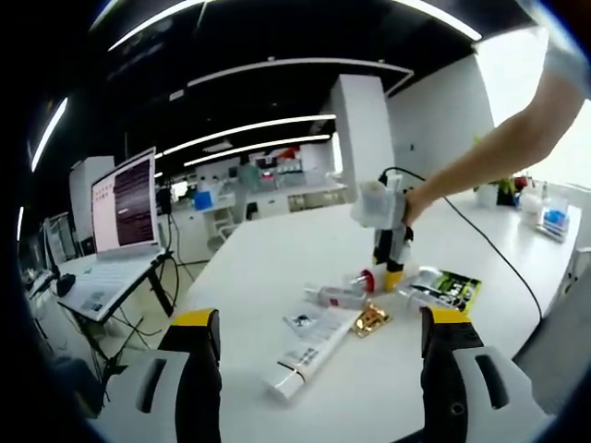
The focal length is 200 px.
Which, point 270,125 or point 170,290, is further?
point 270,125

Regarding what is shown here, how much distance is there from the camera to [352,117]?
2.412 metres

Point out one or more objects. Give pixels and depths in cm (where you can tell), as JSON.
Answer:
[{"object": "green-and-black box", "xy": [452, 288], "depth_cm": 28.4}, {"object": "laptop", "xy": [120, 217]}]

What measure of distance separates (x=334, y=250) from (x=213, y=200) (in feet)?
8.911

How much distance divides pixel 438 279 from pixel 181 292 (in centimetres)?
224.1

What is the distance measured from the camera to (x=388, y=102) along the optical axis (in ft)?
9.641

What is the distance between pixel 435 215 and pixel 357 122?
221.6 cm

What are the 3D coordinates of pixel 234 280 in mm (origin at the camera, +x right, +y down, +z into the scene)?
(-211, 138, 466)

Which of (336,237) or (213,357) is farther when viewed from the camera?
(336,237)

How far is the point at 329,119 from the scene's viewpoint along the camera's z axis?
4190 mm

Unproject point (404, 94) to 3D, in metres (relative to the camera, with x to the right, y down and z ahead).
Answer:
(1.511, -2.225, 2.467)

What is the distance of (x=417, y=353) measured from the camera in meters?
0.193

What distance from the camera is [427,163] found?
2.514 metres

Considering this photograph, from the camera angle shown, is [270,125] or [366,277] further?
[270,125]

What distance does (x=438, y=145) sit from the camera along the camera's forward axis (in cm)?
219.3

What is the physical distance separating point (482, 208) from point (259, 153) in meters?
4.747

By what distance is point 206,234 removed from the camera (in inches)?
90.92

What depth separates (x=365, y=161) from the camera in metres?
2.618
